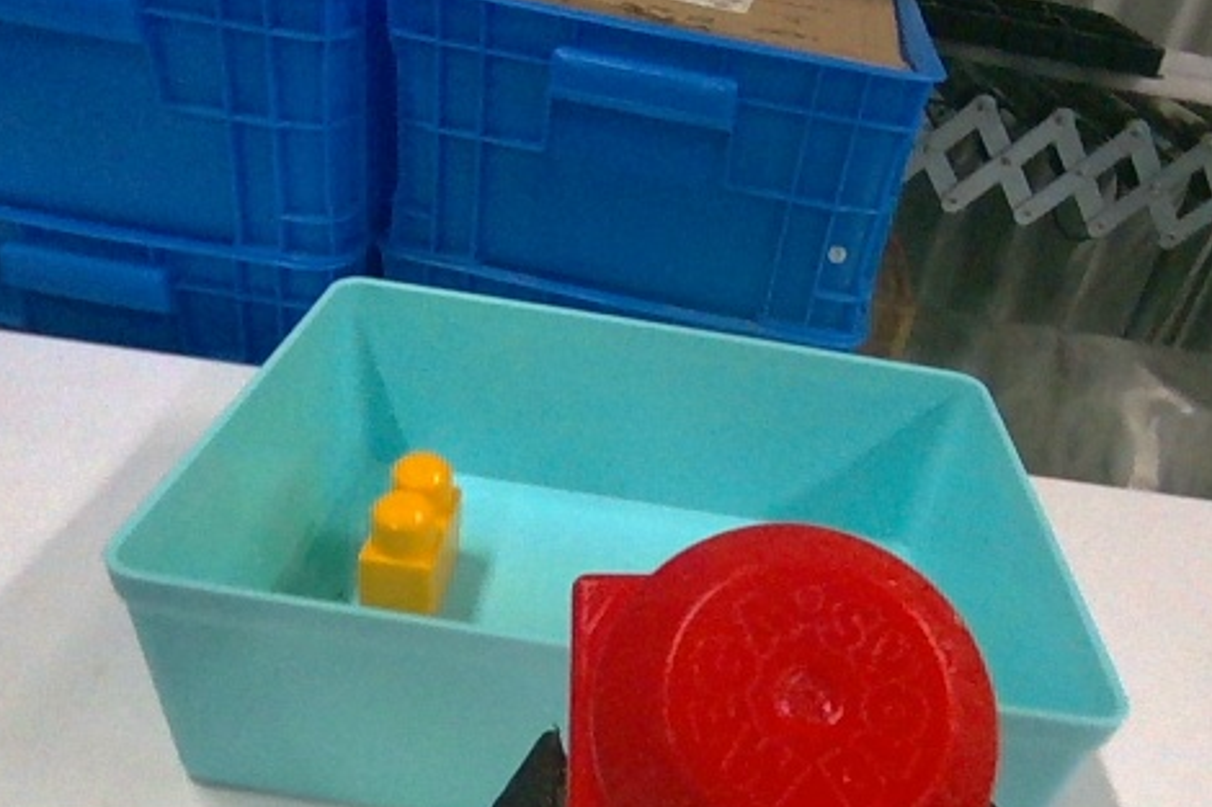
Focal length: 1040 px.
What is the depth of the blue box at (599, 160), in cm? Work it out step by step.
True span ≈ 29.6 cm
Edge pixels: (398, 155), (904, 168)
Span in pixels = √((904 − 398)² + (168 − 155)²) = 506 px
Distance from the camera = focal length × true span ÷ span in pixels = 1040 × 29.6 ÷ 506 = 60.8 cm
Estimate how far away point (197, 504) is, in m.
0.355
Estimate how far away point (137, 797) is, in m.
0.353
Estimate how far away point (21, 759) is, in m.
0.360
